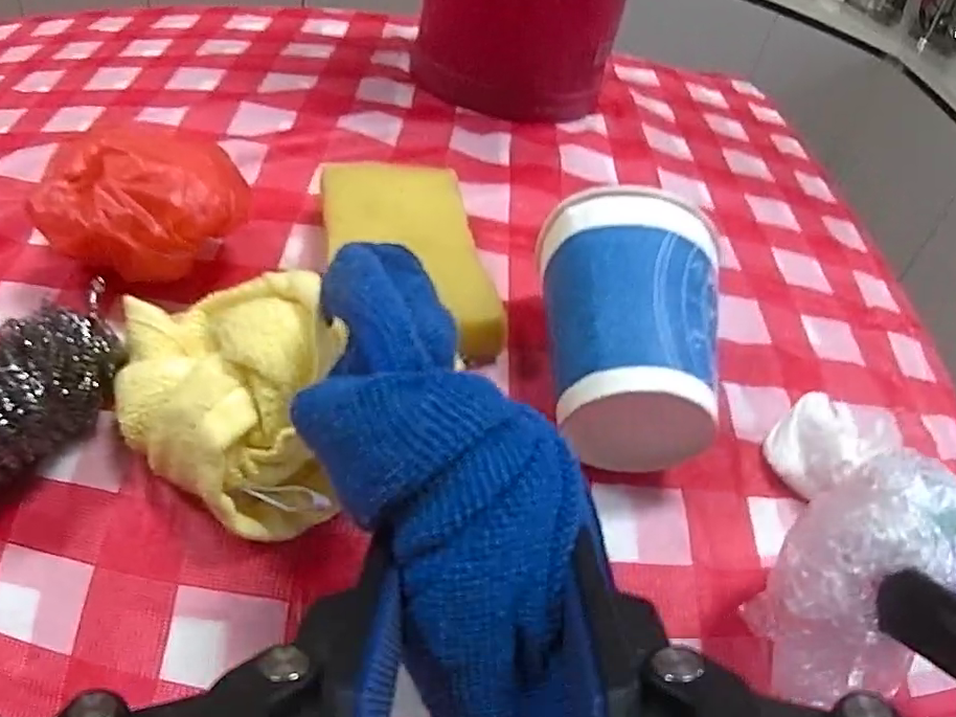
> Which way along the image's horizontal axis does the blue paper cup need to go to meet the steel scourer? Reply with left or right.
left
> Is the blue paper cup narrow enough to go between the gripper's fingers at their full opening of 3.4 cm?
No.
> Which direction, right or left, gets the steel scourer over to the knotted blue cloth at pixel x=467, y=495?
right
